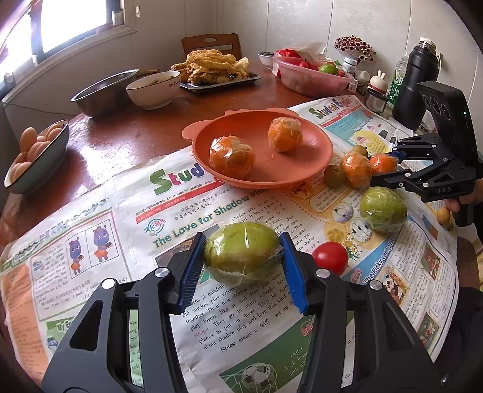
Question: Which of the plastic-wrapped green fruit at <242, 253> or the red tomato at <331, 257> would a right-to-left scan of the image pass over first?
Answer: The red tomato.

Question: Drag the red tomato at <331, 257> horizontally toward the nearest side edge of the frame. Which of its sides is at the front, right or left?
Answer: Right.

